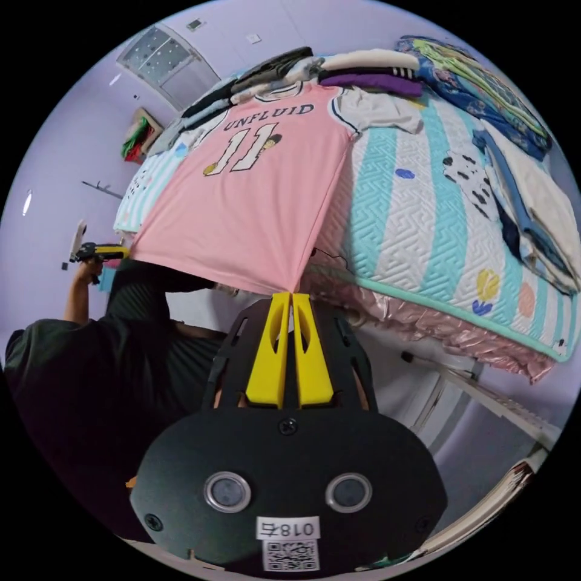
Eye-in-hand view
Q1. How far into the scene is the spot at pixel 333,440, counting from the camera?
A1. 39 millimetres

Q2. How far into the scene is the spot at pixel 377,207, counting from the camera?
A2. 180 millimetres

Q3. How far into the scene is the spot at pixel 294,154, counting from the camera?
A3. 225 millimetres

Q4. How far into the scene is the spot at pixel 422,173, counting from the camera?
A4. 167 millimetres

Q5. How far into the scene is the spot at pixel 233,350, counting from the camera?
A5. 75 millimetres

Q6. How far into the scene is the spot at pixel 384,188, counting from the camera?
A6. 180 millimetres

